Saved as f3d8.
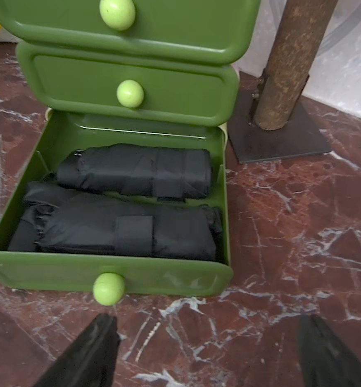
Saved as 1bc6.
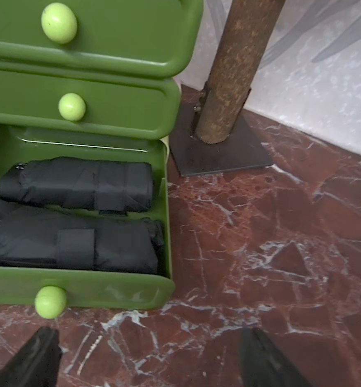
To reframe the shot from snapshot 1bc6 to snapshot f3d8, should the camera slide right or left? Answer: left
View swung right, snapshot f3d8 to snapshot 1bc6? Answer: yes
